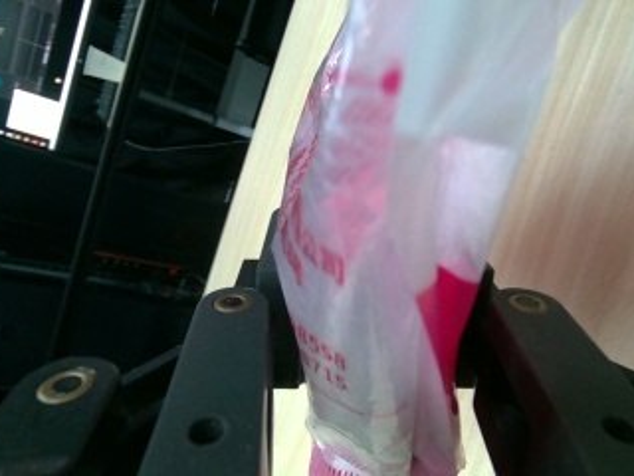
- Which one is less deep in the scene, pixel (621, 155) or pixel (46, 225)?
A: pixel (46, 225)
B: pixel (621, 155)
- B: pixel (621, 155)
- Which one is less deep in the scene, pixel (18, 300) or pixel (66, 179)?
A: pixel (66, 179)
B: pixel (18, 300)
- B: pixel (18, 300)
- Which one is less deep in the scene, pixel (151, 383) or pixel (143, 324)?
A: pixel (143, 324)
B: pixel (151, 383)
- B: pixel (151, 383)
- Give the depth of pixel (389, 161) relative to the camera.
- 0.06 meters
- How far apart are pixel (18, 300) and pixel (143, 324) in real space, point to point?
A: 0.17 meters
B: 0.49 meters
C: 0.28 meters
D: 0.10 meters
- B: 0.49 meters
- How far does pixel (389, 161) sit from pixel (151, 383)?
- 0.05 meters
